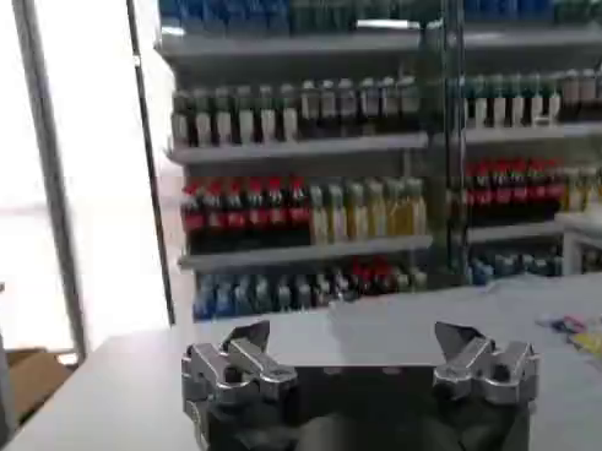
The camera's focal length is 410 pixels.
<question>Please report the distance between the lens and point (511, 294). Roughly is fine. Answer in a sentence.</question>
<answer>The camera is 0.6 m from point (511, 294).</answer>
<question>Report the point-to-point distance between point (248, 200) and point (313, 48). Roughly is fine. Tell me briefly.</question>
<answer>Straight line: 0.6 m.</answer>
<question>Out of point (194, 237) and point (66, 270), which one is the farther away? Tell me briefly.</question>
<answer>Probably point (66, 270).</answer>
<question>What is the Euclidean distance between point (506, 137) and point (194, 237)? Roughly is fine. Answer in a sentence.</question>
<answer>That's roughly 1.2 m.</answer>
<question>What's the depth of point (239, 128) in this frame? Roughly is fine. Tell me briefly.</question>
<answer>Looks like 1.4 m.</answer>
